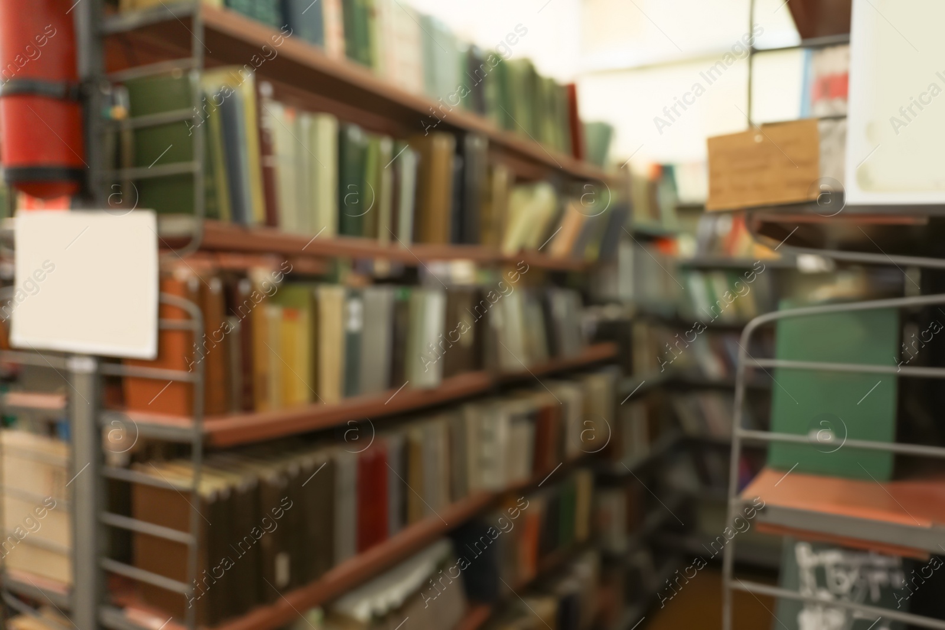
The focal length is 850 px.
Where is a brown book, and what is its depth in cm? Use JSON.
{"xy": [267, 160], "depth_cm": 139.9}
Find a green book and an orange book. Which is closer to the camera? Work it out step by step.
Green book: pixel (836, 393), depth ≈ 109.2 cm
Orange book: pixel (166, 358), depth ≈ 131.4 cm
Comparison: 109.2 < 131.4
Closer to the camera: green book
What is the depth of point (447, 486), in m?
1.871
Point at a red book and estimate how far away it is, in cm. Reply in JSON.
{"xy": [371, 498], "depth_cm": 162.5}
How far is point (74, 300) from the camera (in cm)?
136.0
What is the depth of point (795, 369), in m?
1.121
